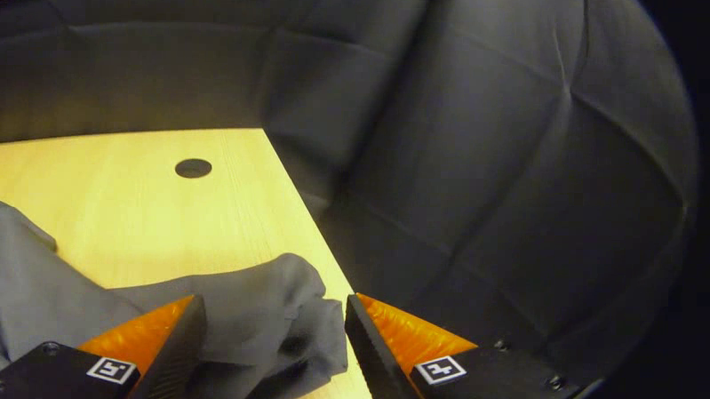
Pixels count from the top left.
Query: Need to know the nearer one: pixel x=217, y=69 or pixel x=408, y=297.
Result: pixel x=217, y=69
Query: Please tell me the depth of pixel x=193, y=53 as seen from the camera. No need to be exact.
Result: roughly 30 cm
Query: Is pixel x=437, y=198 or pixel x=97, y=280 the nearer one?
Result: pixel x=97, y=280
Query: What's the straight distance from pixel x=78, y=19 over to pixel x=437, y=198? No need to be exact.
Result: roughly 59 cm
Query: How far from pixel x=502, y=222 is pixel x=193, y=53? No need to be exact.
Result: roughly 52 cm
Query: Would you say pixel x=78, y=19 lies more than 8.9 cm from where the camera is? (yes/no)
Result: yes
